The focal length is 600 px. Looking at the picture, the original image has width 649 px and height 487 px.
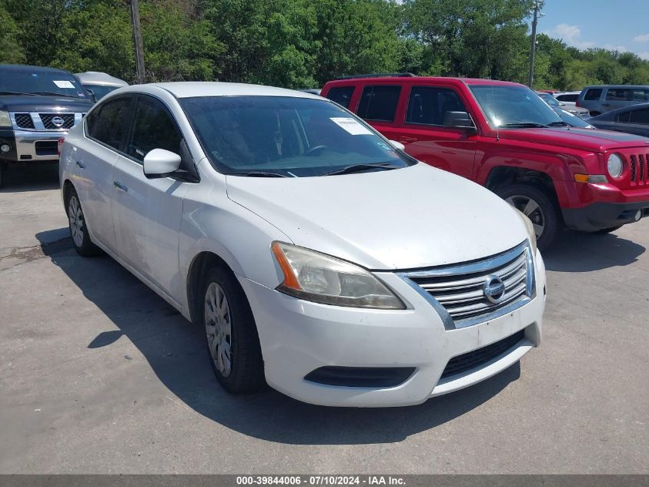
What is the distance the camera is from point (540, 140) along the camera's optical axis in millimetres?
6075

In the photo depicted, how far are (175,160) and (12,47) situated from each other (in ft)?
80.1

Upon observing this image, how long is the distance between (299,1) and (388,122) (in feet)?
71.4

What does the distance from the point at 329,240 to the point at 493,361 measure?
1080 millimetres

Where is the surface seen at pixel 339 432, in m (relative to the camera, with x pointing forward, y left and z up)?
(3.03, -0.07, -0.96)

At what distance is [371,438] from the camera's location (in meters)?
2.98

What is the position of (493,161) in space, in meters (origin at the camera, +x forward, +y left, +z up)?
(6.36, -1.79, 0.87)

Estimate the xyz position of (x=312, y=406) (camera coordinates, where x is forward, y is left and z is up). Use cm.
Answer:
(326, 7, -89)

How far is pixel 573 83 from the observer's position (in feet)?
171

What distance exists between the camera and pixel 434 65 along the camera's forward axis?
121 ft

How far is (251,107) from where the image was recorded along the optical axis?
4165 millimetres

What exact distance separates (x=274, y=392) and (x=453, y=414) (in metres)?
0.99

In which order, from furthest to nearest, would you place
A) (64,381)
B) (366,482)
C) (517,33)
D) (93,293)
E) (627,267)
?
(517,33)
(627,267)
(93,293)
(64,381)
(366,482)

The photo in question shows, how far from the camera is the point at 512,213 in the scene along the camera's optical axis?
3.63 meters

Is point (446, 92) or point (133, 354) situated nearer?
point (133, 354)

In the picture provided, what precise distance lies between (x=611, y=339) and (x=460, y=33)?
126ft

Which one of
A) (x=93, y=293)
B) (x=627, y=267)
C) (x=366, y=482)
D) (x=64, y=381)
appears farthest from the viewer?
(x=627, y=267)

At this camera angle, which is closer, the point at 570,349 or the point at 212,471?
the point at 212,471

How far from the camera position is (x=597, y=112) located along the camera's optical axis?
20.2 meters

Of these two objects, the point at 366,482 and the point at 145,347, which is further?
the point at 145,347

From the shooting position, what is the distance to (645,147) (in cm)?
616

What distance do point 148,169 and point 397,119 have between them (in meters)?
4.45

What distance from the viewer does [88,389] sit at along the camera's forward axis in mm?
3427
